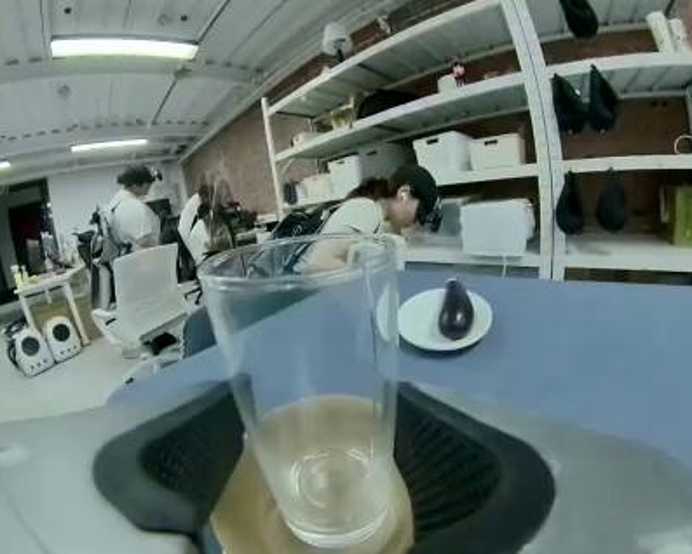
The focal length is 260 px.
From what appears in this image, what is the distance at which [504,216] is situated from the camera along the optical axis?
1.081 m

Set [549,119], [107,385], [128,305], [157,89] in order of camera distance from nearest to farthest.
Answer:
[549,119]
[128,305]
[107,385]
[157,89]

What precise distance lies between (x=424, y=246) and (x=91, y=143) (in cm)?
457.5

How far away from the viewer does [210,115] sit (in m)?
3.692

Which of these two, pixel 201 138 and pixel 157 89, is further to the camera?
pixel 201 138

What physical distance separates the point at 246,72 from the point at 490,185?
3.047 meters

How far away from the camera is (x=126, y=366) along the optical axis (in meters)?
1.600

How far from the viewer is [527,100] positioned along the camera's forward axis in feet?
3.855

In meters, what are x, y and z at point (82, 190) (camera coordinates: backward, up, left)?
(-3.346, 1.537, 4.845)

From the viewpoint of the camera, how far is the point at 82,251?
2.059 meters

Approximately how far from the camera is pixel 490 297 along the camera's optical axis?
395 mm

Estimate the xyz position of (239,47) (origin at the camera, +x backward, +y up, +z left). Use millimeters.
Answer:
(-2091, 2456, 1091)

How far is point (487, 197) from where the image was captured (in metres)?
1.622

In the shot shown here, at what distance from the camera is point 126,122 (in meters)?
2.892

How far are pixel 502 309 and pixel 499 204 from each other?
940mm

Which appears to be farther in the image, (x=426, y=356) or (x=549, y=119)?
(x=549, y=119)

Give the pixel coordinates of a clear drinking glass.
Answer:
(300, 375)

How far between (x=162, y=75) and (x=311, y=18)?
1.606m
